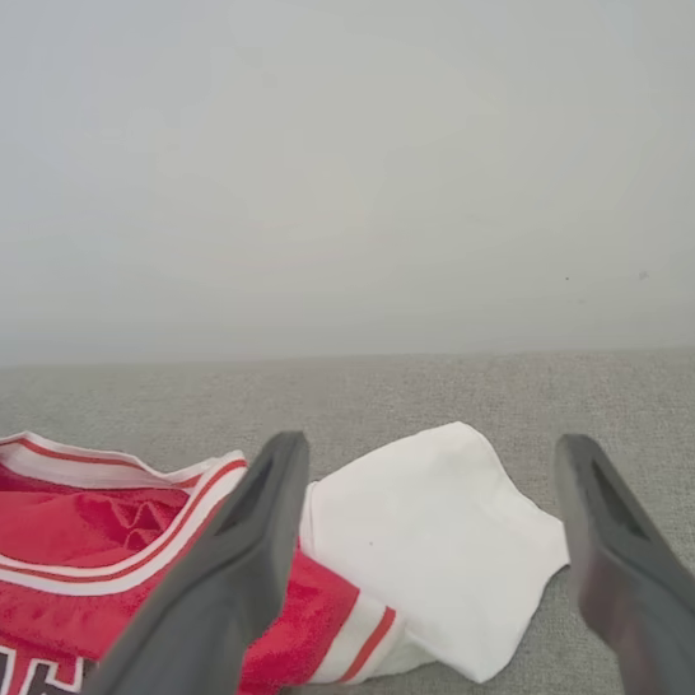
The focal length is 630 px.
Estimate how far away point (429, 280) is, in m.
0.576
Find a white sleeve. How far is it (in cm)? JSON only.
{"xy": [421, 525], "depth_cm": 26.2}
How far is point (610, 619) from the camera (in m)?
0.081
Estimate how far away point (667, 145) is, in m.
0.484
